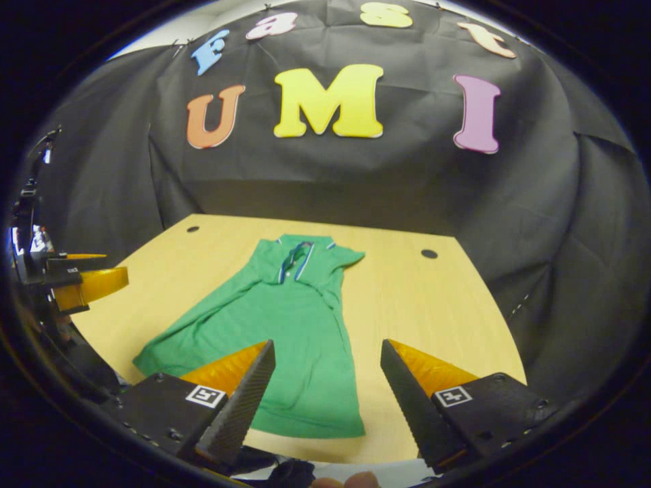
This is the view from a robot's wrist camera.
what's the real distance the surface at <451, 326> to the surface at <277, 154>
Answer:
Somewhere around 72.7 centimeters.
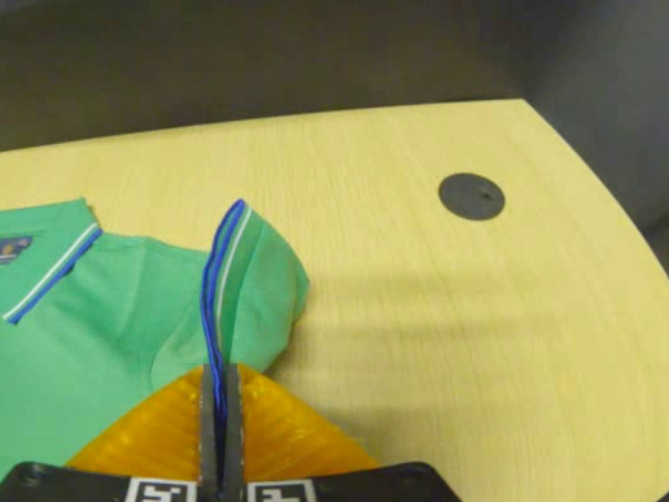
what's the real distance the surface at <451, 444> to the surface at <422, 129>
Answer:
Somewhere around 29.8 centimeters.
